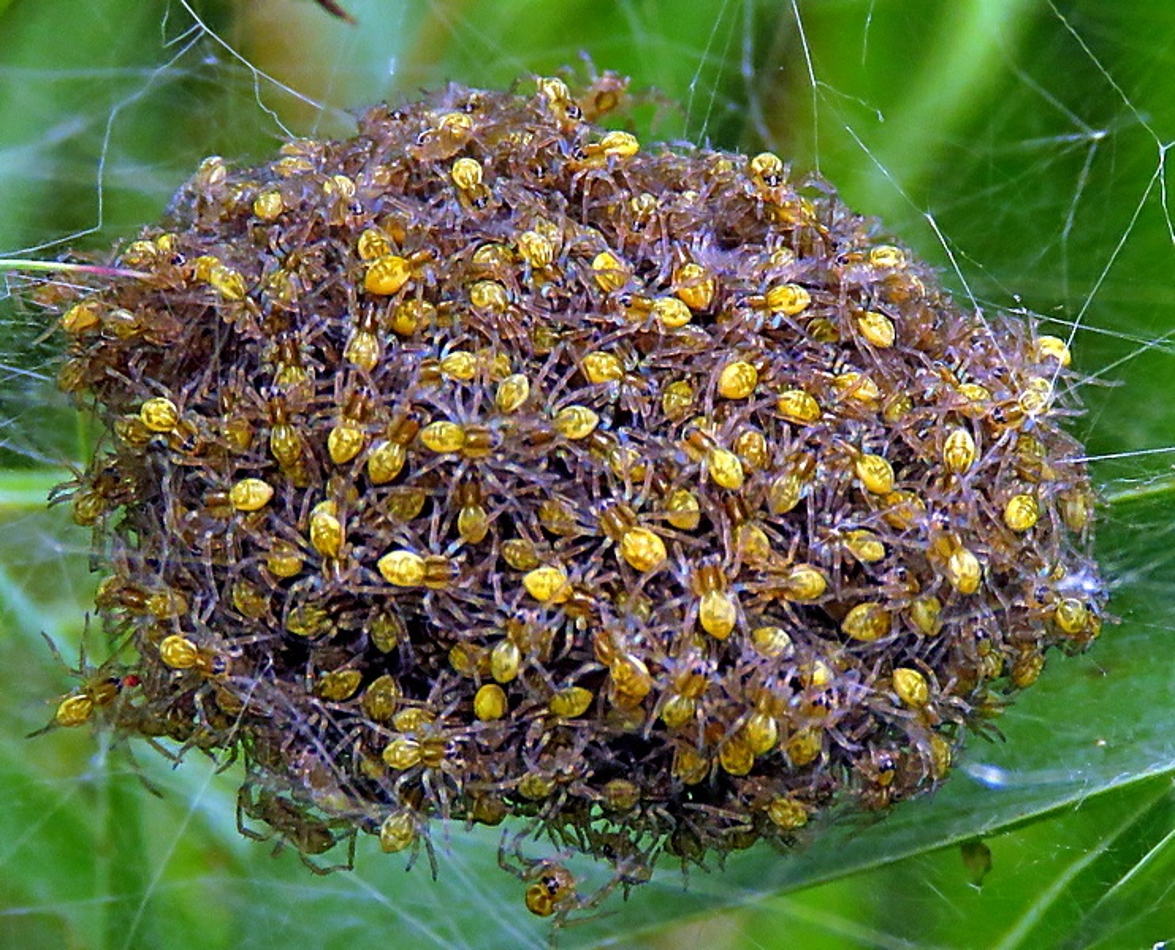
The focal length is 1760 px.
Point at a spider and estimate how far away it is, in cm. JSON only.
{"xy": [550, 887], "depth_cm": 4.4}
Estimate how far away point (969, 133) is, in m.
0.052
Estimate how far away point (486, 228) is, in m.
0.042
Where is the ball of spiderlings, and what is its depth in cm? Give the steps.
Location: (567, 488)
Opposite edges: (60, 377), (1082, 551)
Span in pixels = sqrt((1082 - 60)^2 + (551 - 377)^2) = 1037 px
Actual span ≈ 2.4 cm
Depth = focal length * actual span / span in pixels = 1760 * 2.4 / 1037 = 4.1 cm
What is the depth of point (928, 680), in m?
0.041
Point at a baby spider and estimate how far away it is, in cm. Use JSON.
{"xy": [293, 827], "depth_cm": 4.4}
